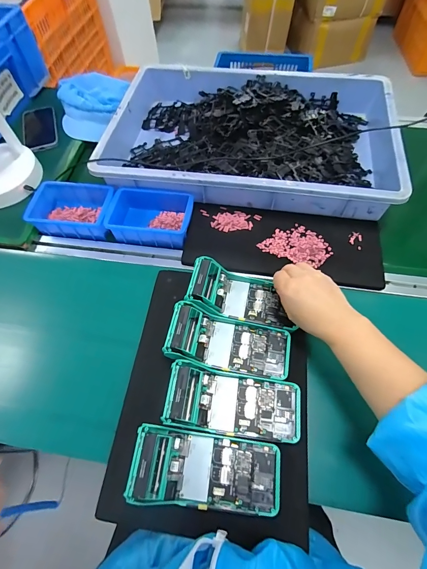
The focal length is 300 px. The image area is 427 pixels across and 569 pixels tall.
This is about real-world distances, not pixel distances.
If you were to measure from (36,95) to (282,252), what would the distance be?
29.22 inches

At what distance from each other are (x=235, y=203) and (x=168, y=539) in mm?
520

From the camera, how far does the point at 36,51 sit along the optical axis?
707 mm

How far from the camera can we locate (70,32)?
3.546 feet

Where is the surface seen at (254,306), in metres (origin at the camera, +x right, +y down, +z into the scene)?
(0.064, 0.034, 0.464)

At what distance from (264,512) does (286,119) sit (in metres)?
0.67

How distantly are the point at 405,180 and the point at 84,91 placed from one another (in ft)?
2.34

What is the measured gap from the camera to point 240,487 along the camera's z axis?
35.1 cm

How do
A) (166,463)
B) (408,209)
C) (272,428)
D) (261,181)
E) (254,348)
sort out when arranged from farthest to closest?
(408,209), (261,181), (254,348), (272,428), (166,463)

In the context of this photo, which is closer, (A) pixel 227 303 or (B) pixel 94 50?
(A) pixel 227 303

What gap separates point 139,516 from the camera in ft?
1.20

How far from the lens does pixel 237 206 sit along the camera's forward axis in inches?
22.81

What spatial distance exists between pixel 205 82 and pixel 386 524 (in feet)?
2.91

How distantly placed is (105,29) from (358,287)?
1482mm

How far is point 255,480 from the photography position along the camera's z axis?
355mm

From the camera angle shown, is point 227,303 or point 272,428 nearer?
point 272,428

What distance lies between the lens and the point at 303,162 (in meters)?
0.56

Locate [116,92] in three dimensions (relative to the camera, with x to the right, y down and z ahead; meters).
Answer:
(-0.225, -0.444, 0.690)

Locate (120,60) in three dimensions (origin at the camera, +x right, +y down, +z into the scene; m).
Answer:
(-0.428, -1.030, 1.372)

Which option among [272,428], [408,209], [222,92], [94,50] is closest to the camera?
[272,428]

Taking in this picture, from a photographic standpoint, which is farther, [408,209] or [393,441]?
[408,209]

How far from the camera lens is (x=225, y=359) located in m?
0.43

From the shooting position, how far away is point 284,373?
0.41 metres
